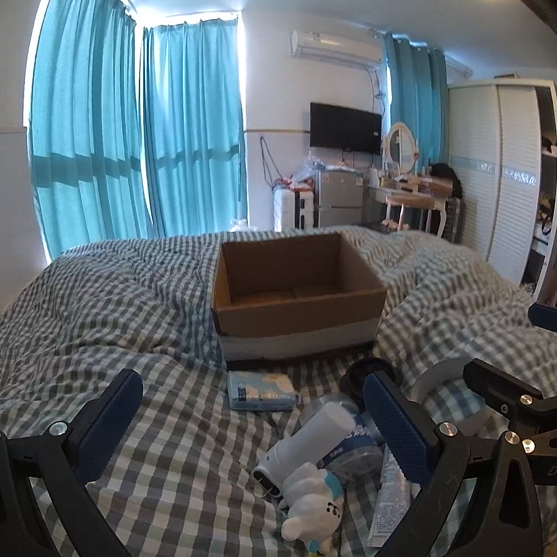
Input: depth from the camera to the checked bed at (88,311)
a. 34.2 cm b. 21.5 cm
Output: a.
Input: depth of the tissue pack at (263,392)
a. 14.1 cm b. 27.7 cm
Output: b.
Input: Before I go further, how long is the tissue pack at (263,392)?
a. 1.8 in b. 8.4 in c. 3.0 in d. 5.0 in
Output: c.
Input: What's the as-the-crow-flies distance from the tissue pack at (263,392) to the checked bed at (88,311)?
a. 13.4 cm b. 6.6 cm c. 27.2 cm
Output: c.
